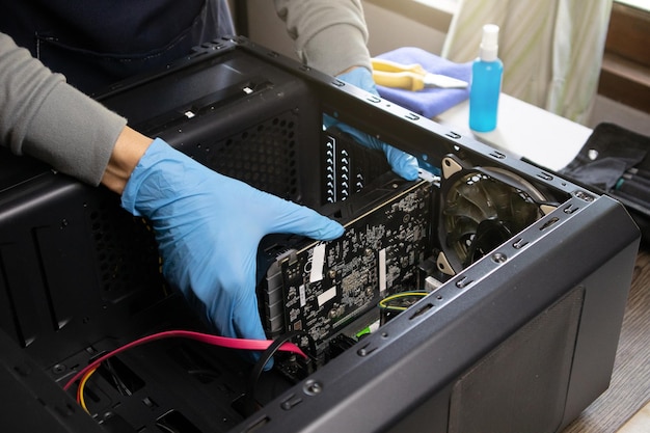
Question: camera distance: the spot at (298, 151) less than the black cable seen at (263, 362)? Reply YES or NO.
Answer: NO

Question: How far into the scene is the blue spray bottle seen at (486, 82), counting from the camera?
Answer: 154.8 cm

Question: Under 53 cm from the camera, the spot at (212, 188)? Reply YES or NO.
Answer: NO

Question: Give me the range from the camera to the yellow cable seen at (81, 389).
Answer: 108.1 cm

Question: does the camera sit more than 160 cm from the blue latex glove seen at (213, 233)
Reply YES or NO.
Answer: NO

Question: How far is the blue spray bottle seen at (486, 82) away from the black cable seen at (263, 362)?
Answer: 65.2 cm

Question: How much distance separates the camera from the spot at (464, 163)?
Answer: 110.2 cm

Question: How far is the red cable seen at (192, 336) from where the picture was taken?
Answer: 111.9 cm

